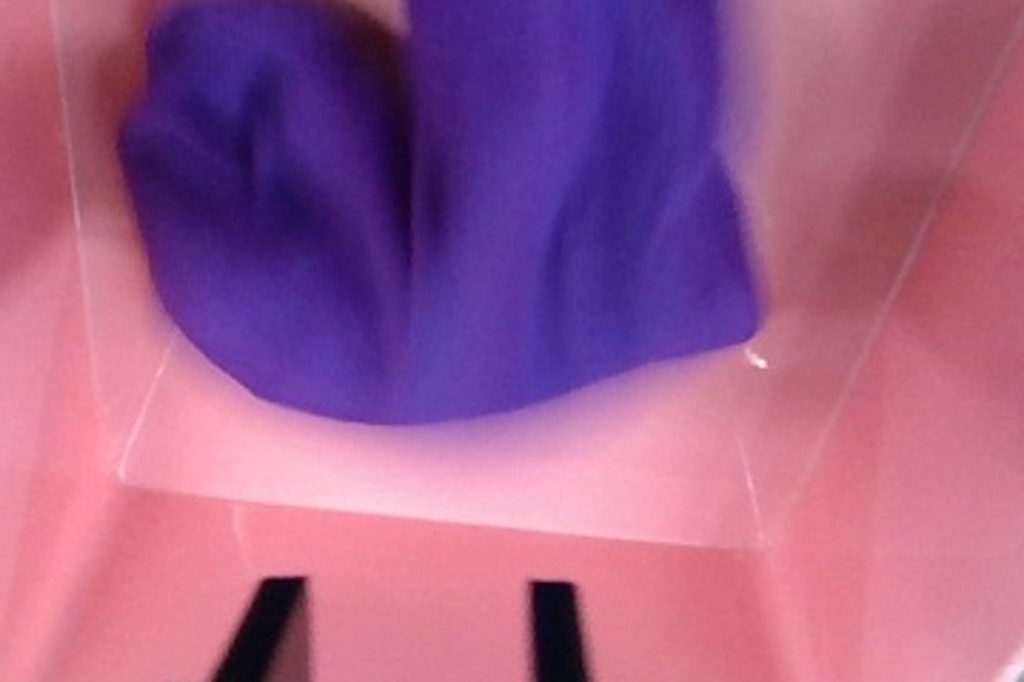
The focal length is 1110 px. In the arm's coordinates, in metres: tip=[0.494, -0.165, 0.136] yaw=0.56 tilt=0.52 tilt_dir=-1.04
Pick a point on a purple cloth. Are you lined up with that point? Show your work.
Purple cloth: pixel (480, 224)
Spot straight below the gripper: (448, 221)
Error right in the picture: about 0.007 m
Error up in the picture: about -0.001 m
Picture right, in the arm's axes = (cos(yaw), sin(yaw)) = (cos(0.56), sin(0.56)) = (0.847, 0.531)
Picture up, in the arm's axes = (-sin(yaw), cos(yaw)) = (-0.531, 0.847)
Move = error right * picture right + error up * picture up = 0.007 * (0.847, 0.531) + (-0.001) * (-0.531, 0.847) = (0.006, 0.003) m
New position = tip + move = (0.494, -0.165) + (0.006, 0.003) = (0.500, -0.162) m
Length of the move = sqrt(0.006^2 + 0.003^2) = 0.007 m
Lined up (within 0.02 m)? 0.007 < 0.02, so yes
